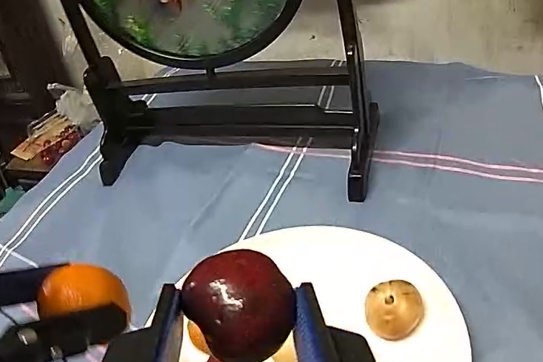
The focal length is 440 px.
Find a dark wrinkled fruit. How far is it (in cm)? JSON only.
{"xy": [236, 294], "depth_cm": 10.9}
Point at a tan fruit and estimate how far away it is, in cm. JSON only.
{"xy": [396, 307], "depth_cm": 30.4}
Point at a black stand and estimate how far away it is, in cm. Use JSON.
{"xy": [132, 122], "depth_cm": 61.6}
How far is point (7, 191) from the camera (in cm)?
185.5
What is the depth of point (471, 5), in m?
0.88
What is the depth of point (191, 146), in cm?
60.0
